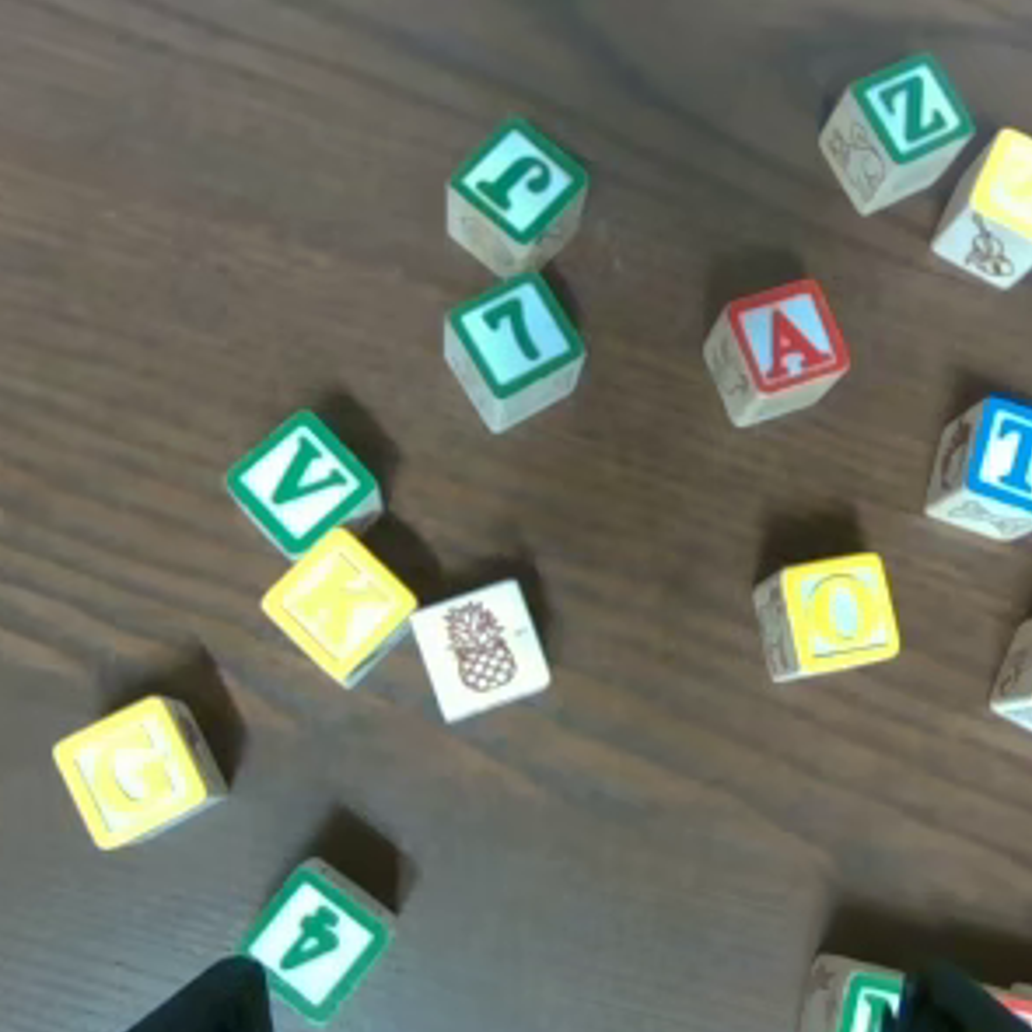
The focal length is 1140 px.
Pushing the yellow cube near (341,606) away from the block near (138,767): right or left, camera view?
right

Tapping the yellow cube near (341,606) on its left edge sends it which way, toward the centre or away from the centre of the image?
toward the centre

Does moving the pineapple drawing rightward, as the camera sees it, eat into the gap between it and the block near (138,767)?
no

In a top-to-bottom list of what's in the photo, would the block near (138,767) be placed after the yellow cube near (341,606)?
yes

